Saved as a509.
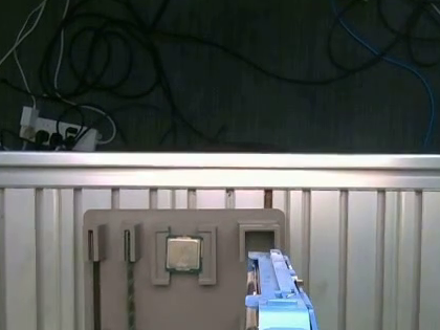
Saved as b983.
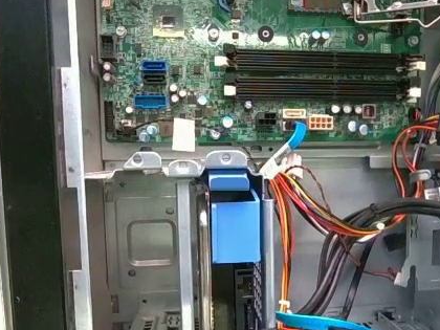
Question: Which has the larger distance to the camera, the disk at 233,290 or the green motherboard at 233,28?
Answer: green motherboard

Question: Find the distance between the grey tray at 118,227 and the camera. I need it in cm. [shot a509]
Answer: 42.4

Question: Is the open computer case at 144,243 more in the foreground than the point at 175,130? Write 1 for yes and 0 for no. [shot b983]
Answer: 0

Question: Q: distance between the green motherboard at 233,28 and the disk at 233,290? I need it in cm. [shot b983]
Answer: 20.9

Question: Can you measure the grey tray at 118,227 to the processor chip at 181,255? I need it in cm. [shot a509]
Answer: 7.1

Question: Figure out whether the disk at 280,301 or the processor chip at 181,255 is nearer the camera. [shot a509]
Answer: disk

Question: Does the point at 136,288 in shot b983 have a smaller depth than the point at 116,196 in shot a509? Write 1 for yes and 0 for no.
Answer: 1

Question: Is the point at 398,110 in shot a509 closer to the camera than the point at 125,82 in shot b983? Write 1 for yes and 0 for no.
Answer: 0

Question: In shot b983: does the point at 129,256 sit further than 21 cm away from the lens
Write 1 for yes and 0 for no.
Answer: 1

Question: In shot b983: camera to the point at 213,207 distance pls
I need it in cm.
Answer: 17.5

